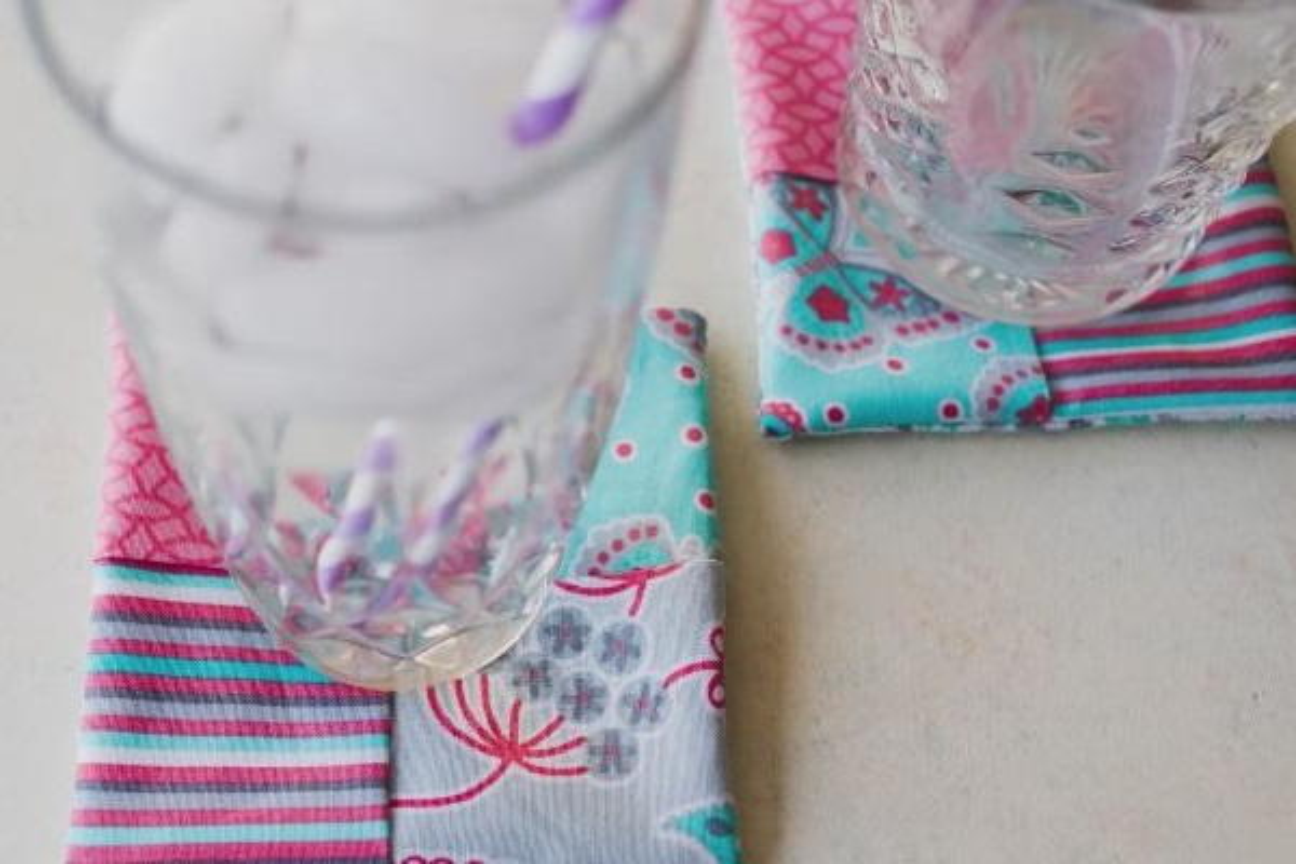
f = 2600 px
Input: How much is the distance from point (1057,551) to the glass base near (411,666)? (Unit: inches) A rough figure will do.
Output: approximately 5 inches
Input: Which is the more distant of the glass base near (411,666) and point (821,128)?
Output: point (821,128)
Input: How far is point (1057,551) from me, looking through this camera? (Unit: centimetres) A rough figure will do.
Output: approximately 49 centimetres
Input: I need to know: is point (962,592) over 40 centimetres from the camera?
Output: yes
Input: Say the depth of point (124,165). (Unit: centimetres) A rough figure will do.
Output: approximately 35 centimetres
